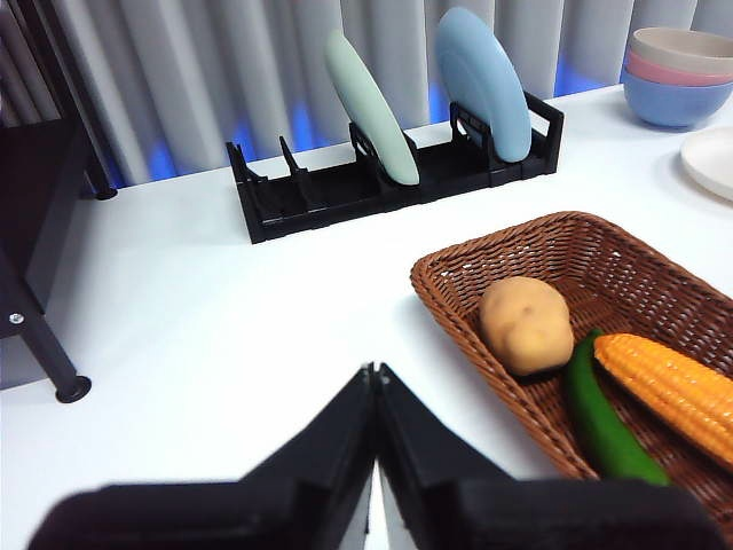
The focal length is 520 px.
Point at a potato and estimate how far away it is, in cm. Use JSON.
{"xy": [522, 312], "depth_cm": 37.7}
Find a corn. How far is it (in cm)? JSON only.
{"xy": [685, 392], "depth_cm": 33.2}
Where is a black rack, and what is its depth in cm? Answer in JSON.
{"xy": [301, 201], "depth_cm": 64.5}
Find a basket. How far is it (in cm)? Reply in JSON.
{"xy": [620, 287], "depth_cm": 45.7}
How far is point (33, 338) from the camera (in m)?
0.399
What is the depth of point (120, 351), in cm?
48.5
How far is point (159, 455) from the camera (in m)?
0.394
